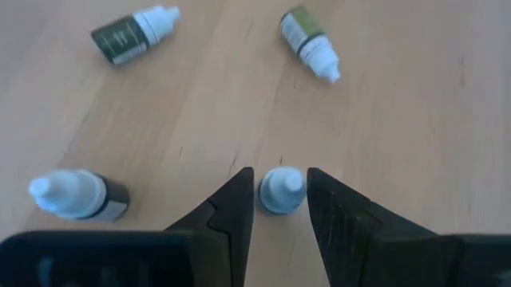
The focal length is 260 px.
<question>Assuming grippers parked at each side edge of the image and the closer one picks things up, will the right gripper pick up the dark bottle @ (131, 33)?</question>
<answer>No.</answer>
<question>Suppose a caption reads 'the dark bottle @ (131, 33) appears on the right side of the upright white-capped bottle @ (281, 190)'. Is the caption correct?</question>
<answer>No.</answer>
